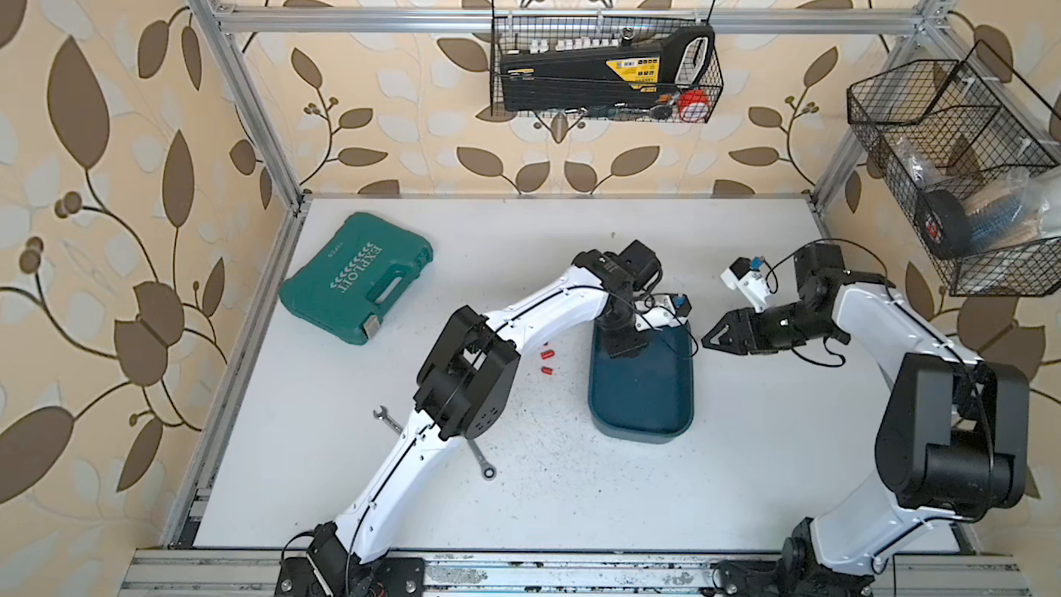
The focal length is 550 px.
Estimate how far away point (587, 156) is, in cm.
118.6
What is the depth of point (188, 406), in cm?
90.7
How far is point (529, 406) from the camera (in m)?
0.92
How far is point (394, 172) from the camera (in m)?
1.21
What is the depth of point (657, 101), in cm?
88.9
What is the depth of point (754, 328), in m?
0.80
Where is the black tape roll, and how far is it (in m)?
(942, 222), 0.679 m
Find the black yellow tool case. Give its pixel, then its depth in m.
(568, 80), 0.848 m
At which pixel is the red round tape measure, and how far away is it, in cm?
(694, 105), 88.1 cm
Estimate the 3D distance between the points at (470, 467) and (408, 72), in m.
0.70
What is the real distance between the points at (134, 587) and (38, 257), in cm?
48.5
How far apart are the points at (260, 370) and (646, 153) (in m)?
0.86
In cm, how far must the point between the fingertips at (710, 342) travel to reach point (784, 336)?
13.3
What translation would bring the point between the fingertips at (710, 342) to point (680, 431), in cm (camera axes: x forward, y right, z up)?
-6.1, -6.6, -12.4
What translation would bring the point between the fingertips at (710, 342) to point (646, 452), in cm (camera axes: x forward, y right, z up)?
-2.0, -10.9, -17.1
